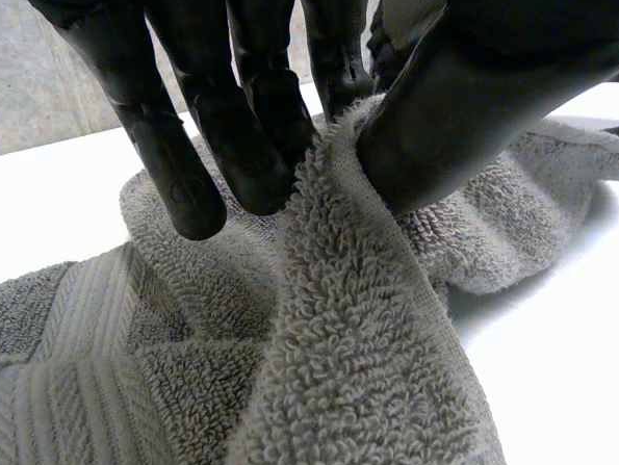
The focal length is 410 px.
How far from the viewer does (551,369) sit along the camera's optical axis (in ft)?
0.639

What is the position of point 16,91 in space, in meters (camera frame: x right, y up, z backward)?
(-0.411, 0.199, -0.577)

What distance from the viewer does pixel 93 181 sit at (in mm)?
488

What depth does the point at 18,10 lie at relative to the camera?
0.555 m

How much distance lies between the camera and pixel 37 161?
55.7 centimetres

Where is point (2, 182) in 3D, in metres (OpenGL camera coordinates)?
(-0.370, 0.060, -0.496)

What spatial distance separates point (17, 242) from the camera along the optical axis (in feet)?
1.226

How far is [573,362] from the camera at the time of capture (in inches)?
7.74

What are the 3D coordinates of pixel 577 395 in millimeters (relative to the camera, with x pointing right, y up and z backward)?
(123, -75, -182)

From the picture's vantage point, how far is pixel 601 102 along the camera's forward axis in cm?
59.0

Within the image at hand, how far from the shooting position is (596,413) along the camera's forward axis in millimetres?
175

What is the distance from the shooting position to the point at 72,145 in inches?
24.20
